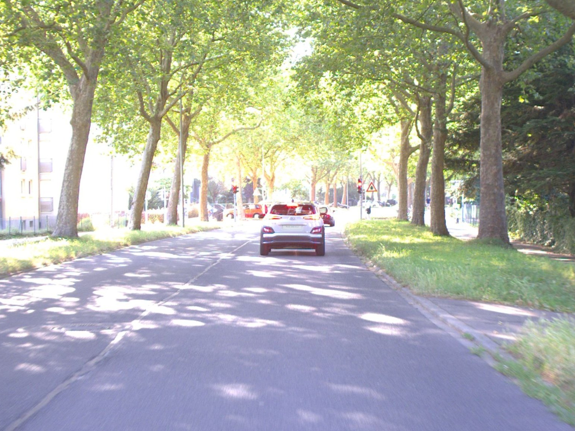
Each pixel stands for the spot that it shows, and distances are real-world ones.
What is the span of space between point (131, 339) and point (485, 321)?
17.2 feet

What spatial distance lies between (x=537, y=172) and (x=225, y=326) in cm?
3811

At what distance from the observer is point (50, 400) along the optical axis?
1035 centimetres

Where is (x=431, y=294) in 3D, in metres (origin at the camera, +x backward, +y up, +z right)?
(-20.82, -1.27, 2.33)

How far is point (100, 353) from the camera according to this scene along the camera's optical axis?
1347 cm

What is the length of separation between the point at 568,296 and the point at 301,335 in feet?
22.5

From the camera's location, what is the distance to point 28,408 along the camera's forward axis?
996 cm

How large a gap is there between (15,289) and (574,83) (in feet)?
90.5

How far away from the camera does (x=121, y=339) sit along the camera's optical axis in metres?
14.9

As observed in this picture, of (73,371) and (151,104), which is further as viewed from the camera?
(151,104)

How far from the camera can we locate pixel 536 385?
10630 mm

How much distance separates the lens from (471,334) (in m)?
15.5

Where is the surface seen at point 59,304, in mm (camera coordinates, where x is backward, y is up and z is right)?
(-19881, -1374, -3523)

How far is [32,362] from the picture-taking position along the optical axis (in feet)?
42.1

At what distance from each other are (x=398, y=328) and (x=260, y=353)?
11.0ft

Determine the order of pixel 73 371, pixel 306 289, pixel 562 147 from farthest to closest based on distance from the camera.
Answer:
1. pixel 562 147
2. pixel 306 289
3. pixel 73 371

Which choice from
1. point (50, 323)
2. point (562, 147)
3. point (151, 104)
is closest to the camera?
point (50, 323)

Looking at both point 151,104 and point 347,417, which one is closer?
point 347,417

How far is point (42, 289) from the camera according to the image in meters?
23.8

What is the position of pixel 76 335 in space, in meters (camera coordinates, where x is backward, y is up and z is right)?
(-15.27, -1.42, -2.51)

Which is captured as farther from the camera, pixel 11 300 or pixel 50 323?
pixel 11 300

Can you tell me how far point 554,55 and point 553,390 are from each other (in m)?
35.4

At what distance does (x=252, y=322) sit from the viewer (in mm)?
17015
